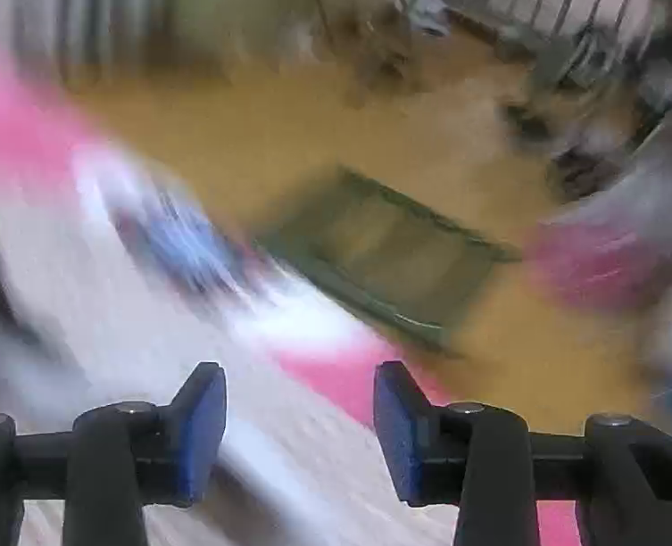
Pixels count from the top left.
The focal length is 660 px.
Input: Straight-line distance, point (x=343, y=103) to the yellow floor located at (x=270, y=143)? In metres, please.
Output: 0.35 m
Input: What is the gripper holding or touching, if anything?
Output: The gripper doesn't appear to be holding or touching anything.
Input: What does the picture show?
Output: A motion-blurred view past dark gripper fingers shows a pale surface with a pink and white edge, a bluish patterned patch, and a green rectangular object over a yellowish-brown floor.
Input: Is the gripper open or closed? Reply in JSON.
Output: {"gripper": "open"}
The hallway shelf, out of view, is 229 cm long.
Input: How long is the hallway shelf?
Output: The hallway shelf is 229 cm long.
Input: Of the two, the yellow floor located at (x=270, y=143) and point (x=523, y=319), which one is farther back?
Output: the yellow floor located at (x=270, y=143)
